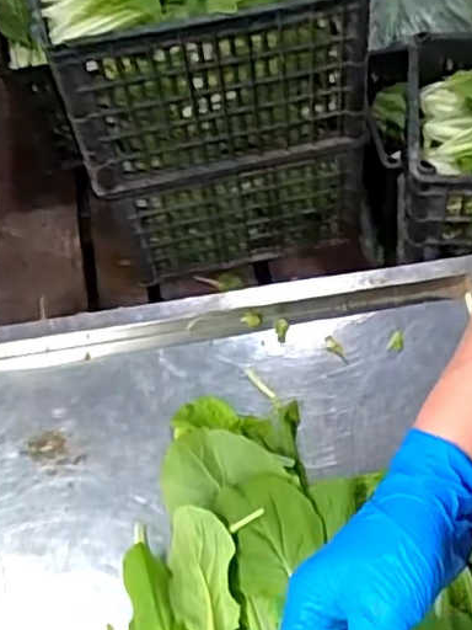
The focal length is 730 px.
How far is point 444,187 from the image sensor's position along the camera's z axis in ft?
3.299

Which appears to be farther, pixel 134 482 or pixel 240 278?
pixel 240 278

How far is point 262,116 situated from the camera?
1.193m

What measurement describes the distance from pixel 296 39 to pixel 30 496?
2.564ft

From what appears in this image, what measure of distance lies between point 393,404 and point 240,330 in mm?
147

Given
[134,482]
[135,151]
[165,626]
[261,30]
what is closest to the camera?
[165,626]

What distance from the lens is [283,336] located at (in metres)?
0.629

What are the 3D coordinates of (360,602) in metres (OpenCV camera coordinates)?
(0.059, 0.135, 0.332)

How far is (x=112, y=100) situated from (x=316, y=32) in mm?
312

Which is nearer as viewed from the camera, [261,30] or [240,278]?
[261,30]

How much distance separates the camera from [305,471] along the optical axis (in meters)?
0.557

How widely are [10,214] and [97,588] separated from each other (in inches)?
48.72

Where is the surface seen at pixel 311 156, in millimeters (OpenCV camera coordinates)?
(133, -267, 1269)

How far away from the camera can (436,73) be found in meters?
1.171

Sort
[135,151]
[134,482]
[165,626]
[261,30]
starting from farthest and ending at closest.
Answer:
[135,151], [261,30], [134,482], [165,626]

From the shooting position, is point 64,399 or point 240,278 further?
point 240,278

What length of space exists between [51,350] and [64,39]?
588mm

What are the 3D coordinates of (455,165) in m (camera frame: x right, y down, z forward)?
(0.330, -0.222, 1.089)

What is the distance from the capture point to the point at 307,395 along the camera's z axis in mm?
596

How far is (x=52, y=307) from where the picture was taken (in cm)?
157.8

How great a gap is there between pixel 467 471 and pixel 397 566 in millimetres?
61

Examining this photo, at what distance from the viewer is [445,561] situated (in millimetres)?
339

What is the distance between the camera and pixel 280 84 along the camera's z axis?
114.5 cm
